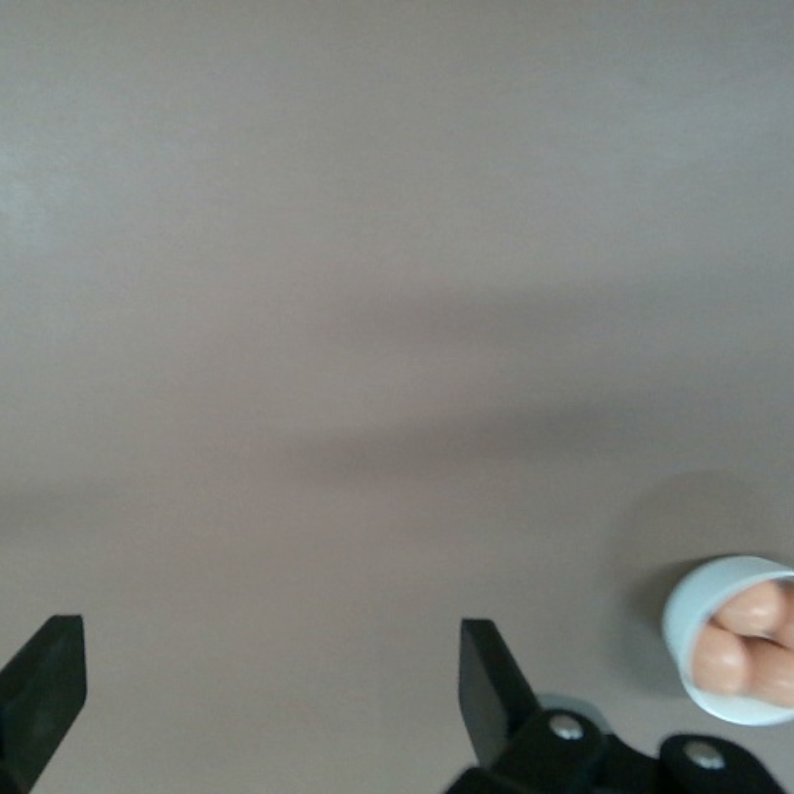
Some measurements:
the round white bowl at column 690, row 604 left or right of hand: Right.
